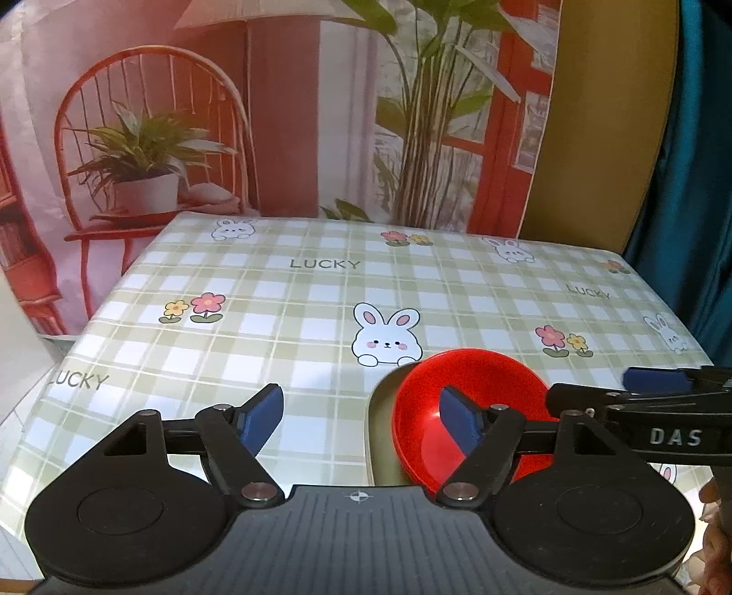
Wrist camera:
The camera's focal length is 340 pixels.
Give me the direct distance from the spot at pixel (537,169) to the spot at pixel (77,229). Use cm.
The distance is about 95.9 centimeters.
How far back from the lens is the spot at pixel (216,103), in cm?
44.4 centimeters.
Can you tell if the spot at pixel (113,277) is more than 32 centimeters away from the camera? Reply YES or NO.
YES
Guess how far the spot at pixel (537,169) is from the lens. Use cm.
I'd say 54.6 centimeters.
